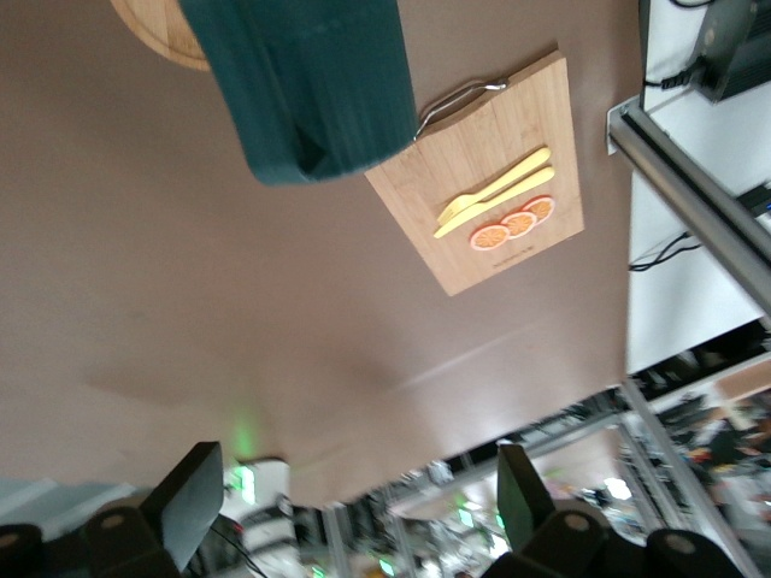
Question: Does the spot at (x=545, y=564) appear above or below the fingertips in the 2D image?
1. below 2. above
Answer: 1.

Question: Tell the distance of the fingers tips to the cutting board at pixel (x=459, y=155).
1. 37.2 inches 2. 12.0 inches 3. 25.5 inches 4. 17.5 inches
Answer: 4.

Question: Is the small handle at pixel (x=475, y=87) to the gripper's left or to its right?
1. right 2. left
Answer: 1.

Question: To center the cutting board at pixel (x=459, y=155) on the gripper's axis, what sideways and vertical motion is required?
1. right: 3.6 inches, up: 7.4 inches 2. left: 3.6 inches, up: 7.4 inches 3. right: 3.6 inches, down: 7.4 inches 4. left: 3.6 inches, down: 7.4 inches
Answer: 1.

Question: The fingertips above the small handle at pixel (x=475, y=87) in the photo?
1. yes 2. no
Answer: 2.

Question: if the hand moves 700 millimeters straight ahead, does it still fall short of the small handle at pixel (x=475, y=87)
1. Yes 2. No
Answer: 2.

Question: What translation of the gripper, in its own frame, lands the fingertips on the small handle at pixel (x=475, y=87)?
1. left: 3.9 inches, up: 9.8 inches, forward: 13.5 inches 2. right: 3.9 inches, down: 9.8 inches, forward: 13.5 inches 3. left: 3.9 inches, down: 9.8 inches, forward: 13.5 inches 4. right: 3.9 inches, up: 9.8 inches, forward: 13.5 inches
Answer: 4.

